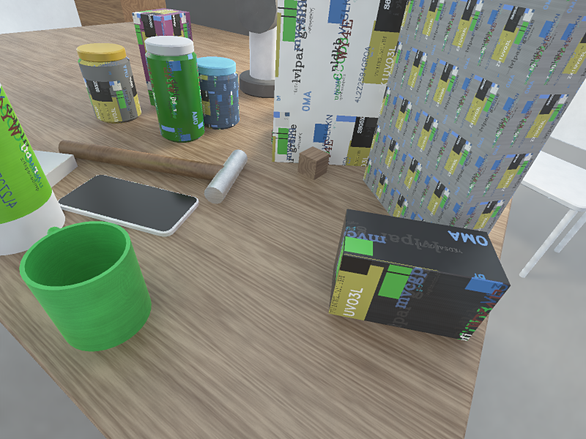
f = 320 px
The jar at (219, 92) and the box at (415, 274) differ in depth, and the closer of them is the box.
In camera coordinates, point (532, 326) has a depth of 55.4 in.
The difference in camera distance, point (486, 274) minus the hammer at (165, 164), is -8.3 in.
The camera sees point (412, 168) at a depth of 15.0 in.
